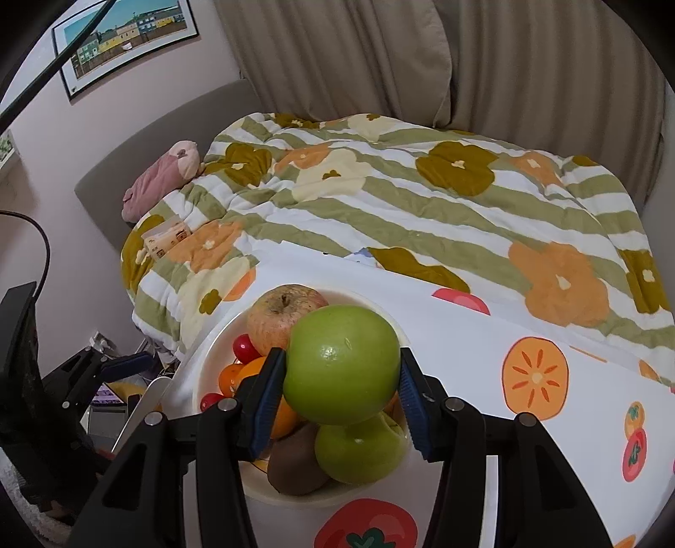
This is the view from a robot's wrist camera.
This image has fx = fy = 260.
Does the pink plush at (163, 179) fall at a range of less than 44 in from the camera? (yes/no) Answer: Yes.
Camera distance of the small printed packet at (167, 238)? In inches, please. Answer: 26.2 in.
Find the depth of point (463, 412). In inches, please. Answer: 2.7 in.
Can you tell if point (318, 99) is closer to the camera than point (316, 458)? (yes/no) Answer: No.
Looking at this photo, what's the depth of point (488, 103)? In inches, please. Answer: 28.5 in.
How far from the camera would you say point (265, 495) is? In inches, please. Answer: 5.5 in.
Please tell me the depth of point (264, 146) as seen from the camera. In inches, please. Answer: 37.0 in.
